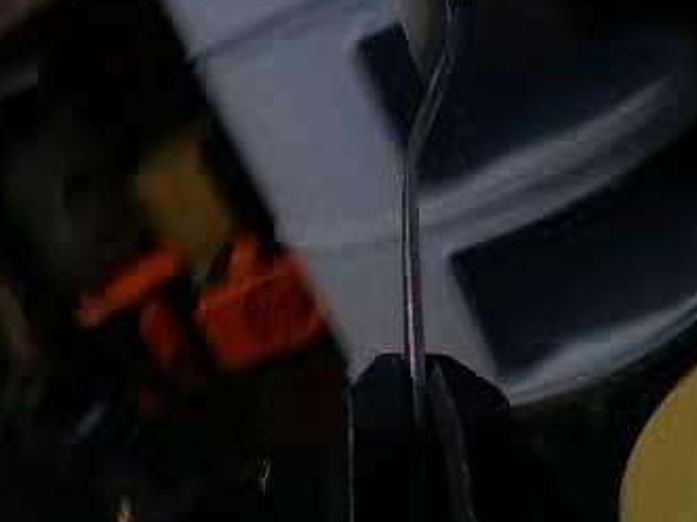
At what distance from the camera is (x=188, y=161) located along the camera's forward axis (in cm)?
68.5

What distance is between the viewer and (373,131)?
0.357 metres

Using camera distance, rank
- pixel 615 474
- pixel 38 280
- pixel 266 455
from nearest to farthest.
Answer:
pixel 615 474 → pixel 266 455 → pixel 38 280

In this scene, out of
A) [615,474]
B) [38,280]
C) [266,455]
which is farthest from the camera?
[38,280]

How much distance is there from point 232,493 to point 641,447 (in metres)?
0.229

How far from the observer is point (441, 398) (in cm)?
9.0

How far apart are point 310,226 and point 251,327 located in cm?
19.8

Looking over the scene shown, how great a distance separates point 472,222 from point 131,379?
354 millimetres

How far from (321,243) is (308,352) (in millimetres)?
198

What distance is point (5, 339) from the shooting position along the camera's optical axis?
64.7cm

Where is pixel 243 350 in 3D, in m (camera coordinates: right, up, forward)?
(-0.074, -0.061, 0.593)

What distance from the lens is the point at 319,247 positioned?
41.0cm

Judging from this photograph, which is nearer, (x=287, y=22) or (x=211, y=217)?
(x=287, y=22)

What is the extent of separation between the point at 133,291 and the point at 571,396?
1.151 feet

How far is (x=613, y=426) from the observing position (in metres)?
0.367

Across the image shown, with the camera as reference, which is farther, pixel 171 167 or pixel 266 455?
pixel 171 167

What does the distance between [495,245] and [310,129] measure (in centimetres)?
10.6

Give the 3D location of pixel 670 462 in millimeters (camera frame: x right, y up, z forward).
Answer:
(116, -72, 307)

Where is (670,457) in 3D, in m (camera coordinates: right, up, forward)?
(0.117, -0.071, 0.309)

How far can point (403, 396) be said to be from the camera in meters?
0.091

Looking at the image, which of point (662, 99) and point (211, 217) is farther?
point (211, 217)

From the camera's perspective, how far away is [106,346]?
61.7 centimetres

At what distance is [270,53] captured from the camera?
36.4 centimetres
